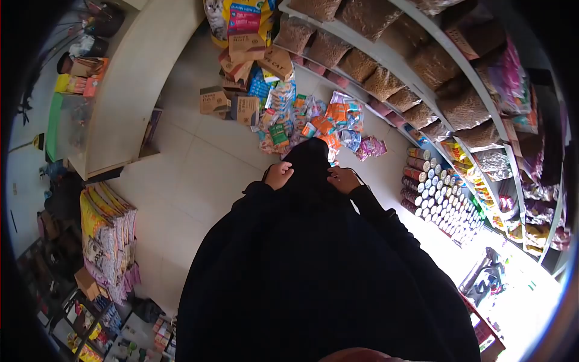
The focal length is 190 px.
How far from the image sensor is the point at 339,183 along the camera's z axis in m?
0.518

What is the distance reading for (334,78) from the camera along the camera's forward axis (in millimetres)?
890

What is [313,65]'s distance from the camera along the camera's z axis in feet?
2.820

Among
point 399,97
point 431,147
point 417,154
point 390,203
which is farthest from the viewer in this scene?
point 390,203

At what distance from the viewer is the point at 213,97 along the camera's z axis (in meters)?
0.877

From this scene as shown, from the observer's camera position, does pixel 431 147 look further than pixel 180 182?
No

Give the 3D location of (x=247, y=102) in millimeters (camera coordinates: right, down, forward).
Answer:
(-246, -467, 942)

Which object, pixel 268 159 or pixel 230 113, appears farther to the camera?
pixel 268 159

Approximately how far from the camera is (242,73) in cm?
84.3

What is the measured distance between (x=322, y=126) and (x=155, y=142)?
1159mm

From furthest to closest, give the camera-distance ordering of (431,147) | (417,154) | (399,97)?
(417,154) → (431,147) → (399,97)

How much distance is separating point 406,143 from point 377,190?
0.407 meters

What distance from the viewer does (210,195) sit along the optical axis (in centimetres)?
116.3

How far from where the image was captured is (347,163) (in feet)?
3.898

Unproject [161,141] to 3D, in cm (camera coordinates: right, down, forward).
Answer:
(-91.3, -31.8, 104.7)

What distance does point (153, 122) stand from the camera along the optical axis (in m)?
0.985

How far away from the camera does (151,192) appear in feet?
3.645

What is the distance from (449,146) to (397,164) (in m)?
0.453

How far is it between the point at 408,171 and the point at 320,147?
688 millimetres

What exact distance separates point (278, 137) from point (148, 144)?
97.8cm

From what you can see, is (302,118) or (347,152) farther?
(347,152)

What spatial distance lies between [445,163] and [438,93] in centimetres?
73.0

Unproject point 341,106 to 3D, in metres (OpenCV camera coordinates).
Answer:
(0.311, -0.502, 1.062)
